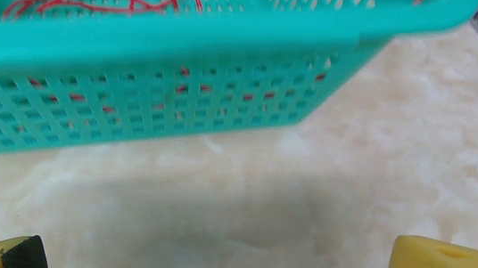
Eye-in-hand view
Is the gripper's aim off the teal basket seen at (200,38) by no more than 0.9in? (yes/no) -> No.
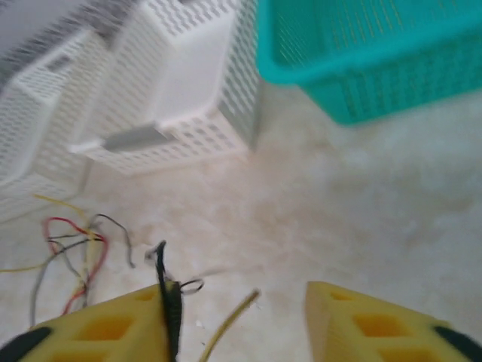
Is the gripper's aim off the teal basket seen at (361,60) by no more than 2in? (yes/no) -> No.
